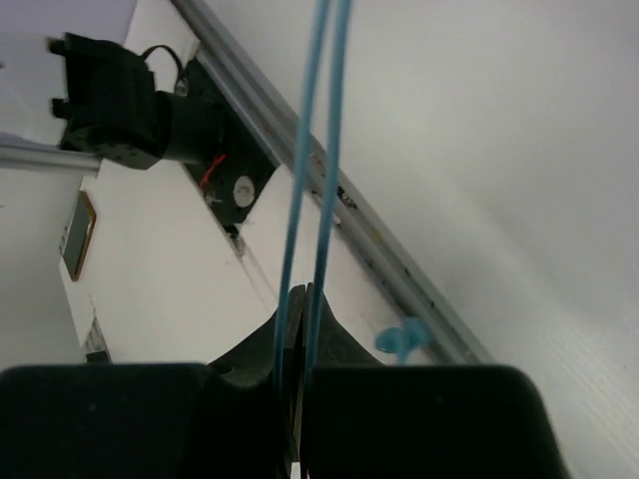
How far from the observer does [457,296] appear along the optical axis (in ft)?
0.778

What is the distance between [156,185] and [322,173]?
309mm

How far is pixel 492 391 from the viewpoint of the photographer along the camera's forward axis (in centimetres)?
3.2

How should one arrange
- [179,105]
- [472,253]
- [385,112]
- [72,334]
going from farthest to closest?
[72,334], [179,105], [385,112], [472,253]

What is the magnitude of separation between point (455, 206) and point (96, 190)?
2.141 ft

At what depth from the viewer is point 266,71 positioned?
14.09 inches

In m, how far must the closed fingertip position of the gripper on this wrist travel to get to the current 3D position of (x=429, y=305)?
0.127

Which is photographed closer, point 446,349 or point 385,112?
point 446,349

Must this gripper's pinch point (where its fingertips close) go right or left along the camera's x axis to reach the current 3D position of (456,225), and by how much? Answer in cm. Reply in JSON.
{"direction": "right", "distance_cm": 8.6}

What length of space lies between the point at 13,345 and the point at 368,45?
93.7cm

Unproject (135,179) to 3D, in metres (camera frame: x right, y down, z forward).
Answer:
(-0.270, -0.092, 0.569)

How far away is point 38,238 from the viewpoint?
28.34 inches

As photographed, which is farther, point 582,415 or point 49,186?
point 49,186

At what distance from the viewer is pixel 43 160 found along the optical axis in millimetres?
568

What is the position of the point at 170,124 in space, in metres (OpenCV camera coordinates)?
(-0.133, -0.104, 0.345)

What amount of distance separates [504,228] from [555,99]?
0.229 ft

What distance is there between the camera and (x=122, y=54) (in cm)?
30.5

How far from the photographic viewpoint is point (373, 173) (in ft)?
0.911

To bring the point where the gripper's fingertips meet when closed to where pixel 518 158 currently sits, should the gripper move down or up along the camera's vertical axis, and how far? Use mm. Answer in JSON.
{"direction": "up", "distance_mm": 65}

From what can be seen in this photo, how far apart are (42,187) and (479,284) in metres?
0.708

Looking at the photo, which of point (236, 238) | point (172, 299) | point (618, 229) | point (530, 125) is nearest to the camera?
point (618, 229)

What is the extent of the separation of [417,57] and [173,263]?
0.380 m

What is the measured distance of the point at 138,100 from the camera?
12.16 inches

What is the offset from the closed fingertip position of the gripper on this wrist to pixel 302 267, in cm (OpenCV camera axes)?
(-1.1, 0.2, 17.7)

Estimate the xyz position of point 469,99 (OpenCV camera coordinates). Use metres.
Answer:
(0.086, -0.084, 0.229)

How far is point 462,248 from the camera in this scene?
0.234m

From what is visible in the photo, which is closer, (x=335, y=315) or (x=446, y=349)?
(x=446, y=349)
